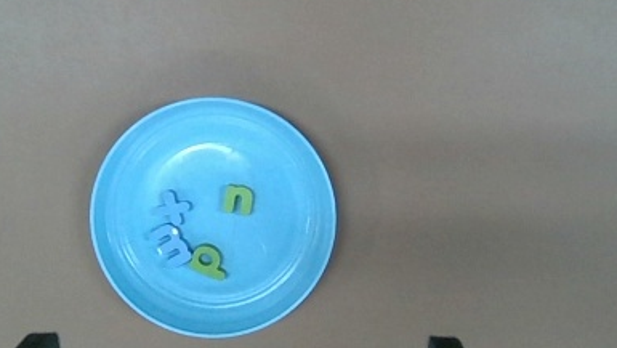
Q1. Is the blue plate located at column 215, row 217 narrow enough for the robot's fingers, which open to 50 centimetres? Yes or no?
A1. Yes

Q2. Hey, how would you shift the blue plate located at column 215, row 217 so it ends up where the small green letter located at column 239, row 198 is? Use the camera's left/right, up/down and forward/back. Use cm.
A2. Right: 2.0 centimetres, up: 1.6 centimetres, back: 0.2 centimetres

